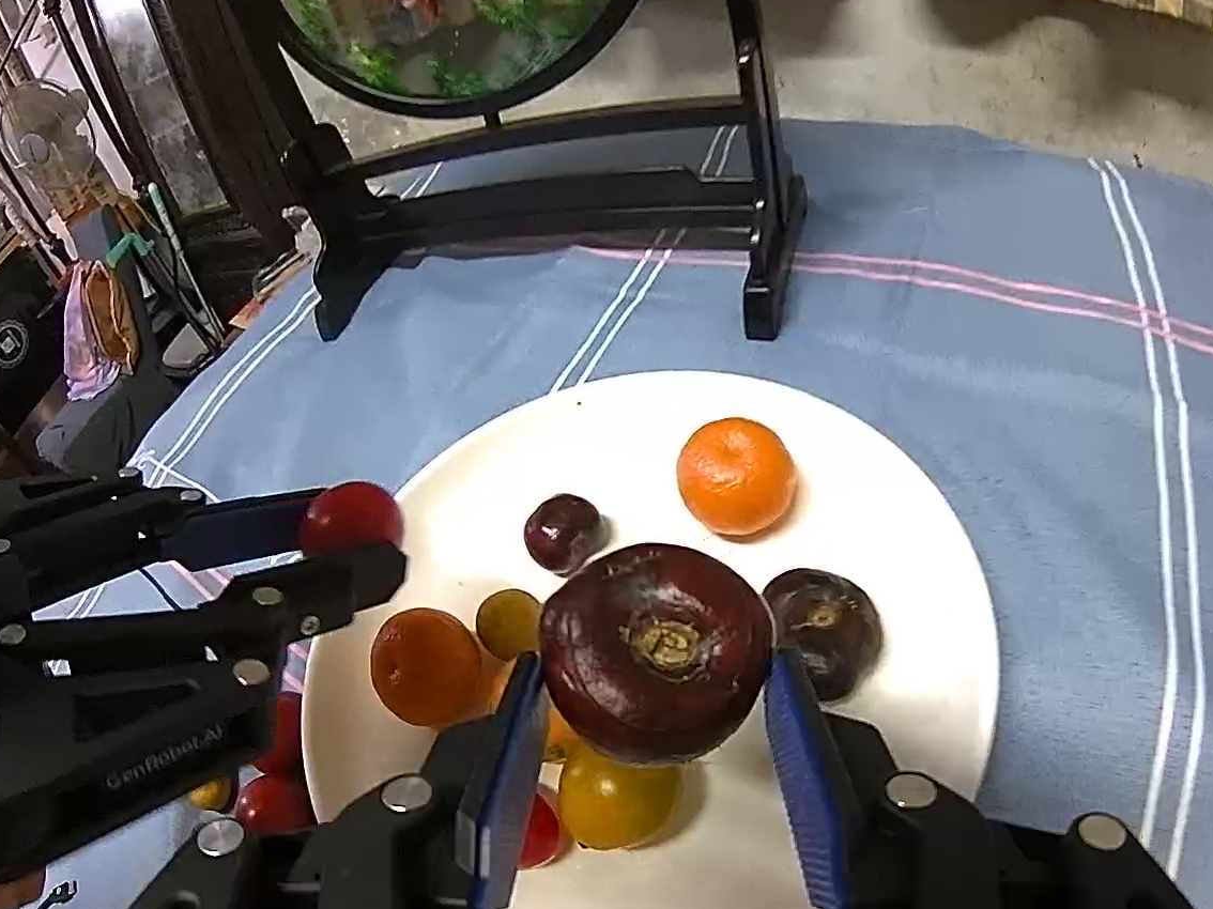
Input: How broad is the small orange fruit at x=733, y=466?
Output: Roughly 4.5 cm.
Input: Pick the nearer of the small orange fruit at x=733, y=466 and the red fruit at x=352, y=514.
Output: The red fruit.
